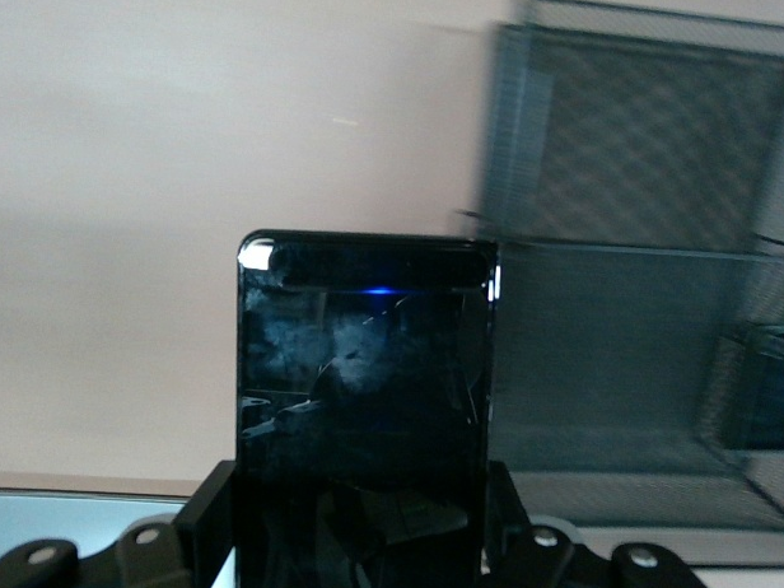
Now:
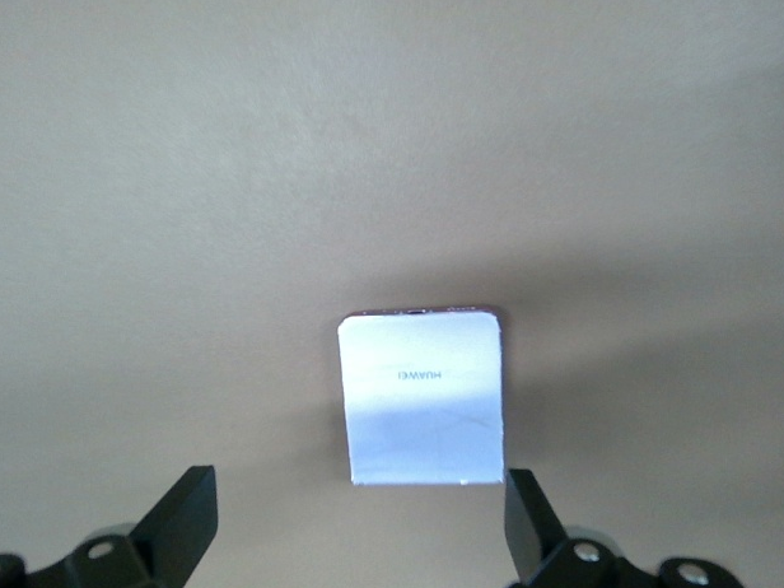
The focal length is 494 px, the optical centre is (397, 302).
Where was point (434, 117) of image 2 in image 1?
[106, 191]
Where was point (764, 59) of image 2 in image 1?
[300, 222]
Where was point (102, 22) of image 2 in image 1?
out of view
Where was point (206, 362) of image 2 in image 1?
out of view
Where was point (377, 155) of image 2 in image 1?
[65, 202]
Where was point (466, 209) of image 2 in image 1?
[116, 250]
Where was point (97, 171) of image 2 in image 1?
out of view
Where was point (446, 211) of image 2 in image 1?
[103, 247]
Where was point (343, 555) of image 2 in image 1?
[0, 431]
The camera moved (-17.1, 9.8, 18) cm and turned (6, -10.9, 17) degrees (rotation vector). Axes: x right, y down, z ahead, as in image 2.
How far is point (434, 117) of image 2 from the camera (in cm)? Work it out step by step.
Match in image 1: (106, 191)
Lens distortion: small
Corrected for the turn = (106, 191) rotated by (-6, 10.9, -17) degrees = (212, 319)
Parallax in x = 212 - 434 = -222 px
Pixels from centre = 212 - 397 = -185 px
Depth = (focal length * move right - pixels from centre * move ahead) / parallax = (494 * (-17.1) - (-185) * 18) / (-222) = (-8447.4 - (-3330)) / (-222) = -5117.4 / (-222) = 23.1 cm
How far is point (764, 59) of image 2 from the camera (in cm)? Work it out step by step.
Match in image 1: (300, 222)
Lens distortion: small
Corrected for the turn = (300, 222) rotated by (-6, 10.9, -17) degrees = (383, 292)
Parallax in x = 383 - 764 = -381 px
Pixels from centre = 383 - 397 = -14 px
Depth = (focal length * move right - pixels from centre * move ahead) / parallax = (494 * (-17.1) - (-14) * 18) / (-381) = (-8447.4 - (-252)) / (-381) = -8195.4 / (-381) = 21.5 cm
